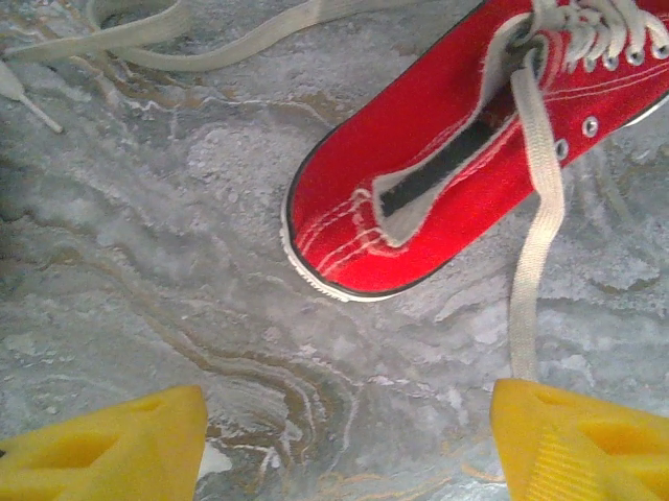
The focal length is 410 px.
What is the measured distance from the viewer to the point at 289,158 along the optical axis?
17.6 cm

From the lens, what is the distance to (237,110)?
0.176 metres

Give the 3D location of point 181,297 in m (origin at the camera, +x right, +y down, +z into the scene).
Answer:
(-0.061, 0.018, 0.159)

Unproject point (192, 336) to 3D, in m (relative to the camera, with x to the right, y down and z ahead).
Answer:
(-0.056, 0.033, 0.157)

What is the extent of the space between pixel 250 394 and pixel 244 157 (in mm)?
96

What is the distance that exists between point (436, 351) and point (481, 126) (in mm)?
93

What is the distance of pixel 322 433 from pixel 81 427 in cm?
10.4

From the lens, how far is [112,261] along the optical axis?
6.16 inches

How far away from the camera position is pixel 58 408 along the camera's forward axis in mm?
145

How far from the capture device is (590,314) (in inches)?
7.48

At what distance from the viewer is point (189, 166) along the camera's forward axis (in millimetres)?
168

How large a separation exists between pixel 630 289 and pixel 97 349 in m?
0.236

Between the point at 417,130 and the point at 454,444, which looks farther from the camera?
the point at 454,444

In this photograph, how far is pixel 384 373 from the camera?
16.8 centimetres

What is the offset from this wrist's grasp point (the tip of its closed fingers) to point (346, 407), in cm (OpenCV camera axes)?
(0.1, 2.7, 7.0)

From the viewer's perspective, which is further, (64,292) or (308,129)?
(308,129)

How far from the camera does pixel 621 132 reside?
8.32 inches

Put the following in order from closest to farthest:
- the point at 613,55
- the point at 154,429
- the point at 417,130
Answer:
the point at 154,429 < the point at 417,130 < the point at 613,55

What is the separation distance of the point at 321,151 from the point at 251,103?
0.055 meters

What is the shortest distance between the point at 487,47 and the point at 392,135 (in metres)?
0.047

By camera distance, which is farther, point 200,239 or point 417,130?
point 200,239

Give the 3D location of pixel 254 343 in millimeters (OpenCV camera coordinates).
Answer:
(-33, 36, 161)

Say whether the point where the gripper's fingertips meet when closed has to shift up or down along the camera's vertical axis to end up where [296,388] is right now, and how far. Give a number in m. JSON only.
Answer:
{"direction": "down", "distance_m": 0.019}

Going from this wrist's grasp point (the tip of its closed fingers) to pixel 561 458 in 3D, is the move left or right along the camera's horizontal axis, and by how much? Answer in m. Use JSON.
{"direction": "right", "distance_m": 0.034}

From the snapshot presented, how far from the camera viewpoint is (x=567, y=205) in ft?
0.652

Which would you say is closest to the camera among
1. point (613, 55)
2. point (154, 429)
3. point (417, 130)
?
point (154, 429)

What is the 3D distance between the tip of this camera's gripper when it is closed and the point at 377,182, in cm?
5.6
